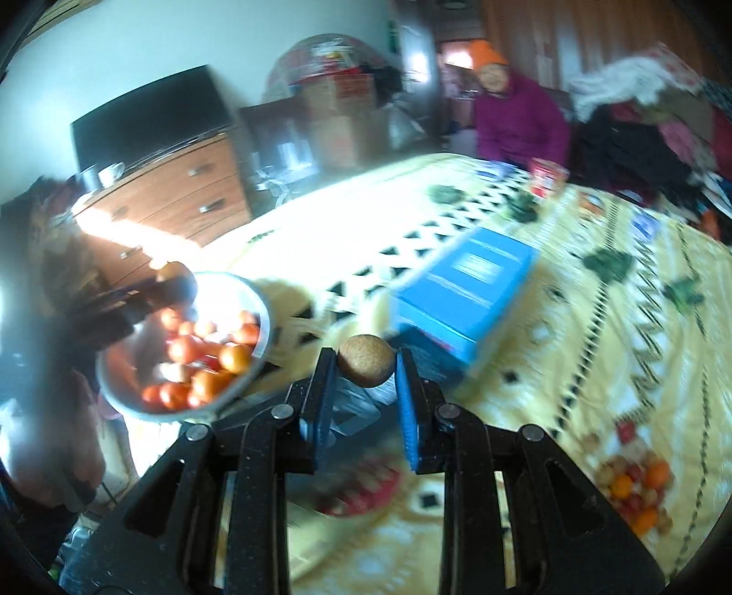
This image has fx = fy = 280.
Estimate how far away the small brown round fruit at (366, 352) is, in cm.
12.2
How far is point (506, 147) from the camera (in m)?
1.099
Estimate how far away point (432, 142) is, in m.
2.380
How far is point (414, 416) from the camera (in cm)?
7.6
